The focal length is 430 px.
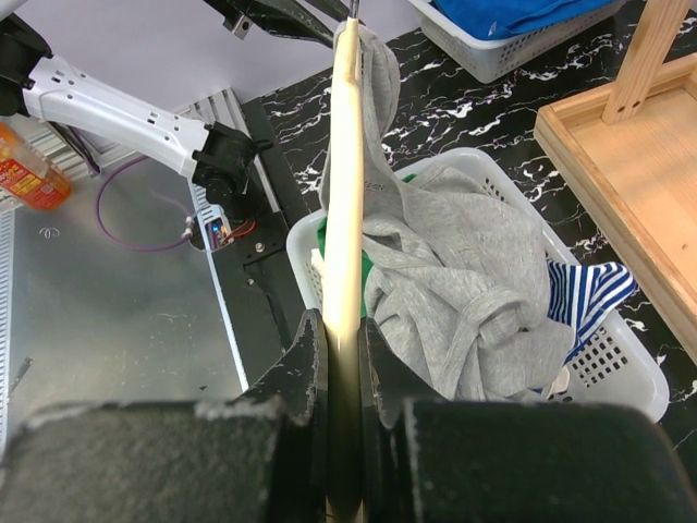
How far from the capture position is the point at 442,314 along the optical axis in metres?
0.303

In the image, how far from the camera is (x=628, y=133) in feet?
1.947

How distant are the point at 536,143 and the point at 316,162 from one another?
338 millimetres

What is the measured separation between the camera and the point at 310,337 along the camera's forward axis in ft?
0.381

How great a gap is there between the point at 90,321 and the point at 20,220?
1.014 ft

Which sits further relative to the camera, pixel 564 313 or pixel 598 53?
pixel 598 53

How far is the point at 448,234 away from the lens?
0.352 metres

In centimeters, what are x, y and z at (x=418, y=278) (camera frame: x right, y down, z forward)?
(4.7, 0.9, 30.2)

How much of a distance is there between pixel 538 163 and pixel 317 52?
46.8cm

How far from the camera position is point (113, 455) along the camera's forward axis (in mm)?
32

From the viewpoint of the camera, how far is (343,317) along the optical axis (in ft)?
0.398

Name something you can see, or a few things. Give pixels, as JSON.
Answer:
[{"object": "hanger", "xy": [346, 163]}]

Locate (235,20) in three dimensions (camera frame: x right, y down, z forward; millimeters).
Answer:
(-85, -178, 307)

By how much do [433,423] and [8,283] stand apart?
2.926 feet

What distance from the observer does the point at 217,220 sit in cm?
67.9

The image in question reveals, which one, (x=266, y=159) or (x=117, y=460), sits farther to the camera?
(x=266, y=159)

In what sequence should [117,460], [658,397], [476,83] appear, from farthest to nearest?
[476,83] → [658,397] → [117,460]

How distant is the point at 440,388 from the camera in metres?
0.082
